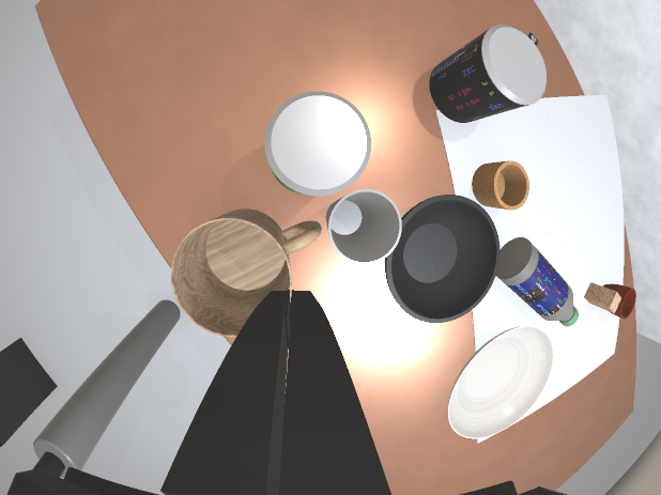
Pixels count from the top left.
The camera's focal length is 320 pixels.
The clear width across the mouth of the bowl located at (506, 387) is 16.8 cm.
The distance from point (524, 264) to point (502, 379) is 19.1 cm.
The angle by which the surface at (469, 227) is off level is 47°.
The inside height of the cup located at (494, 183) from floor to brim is 3.8 cm.
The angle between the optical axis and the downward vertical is 14°.
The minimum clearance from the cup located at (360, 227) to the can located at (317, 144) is 0.8 cm.
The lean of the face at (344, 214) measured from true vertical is 90°.
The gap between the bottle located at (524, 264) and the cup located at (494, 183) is 4.1 cm.
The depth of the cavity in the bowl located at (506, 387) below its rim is 3.8 cm.
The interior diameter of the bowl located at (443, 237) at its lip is 11.8 cm.
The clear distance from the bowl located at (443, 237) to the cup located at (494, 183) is 2.0 cm.
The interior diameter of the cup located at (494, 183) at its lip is 4.3 cm.
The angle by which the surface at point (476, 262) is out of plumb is 39°.
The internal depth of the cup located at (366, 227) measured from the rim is 7.9 cm.
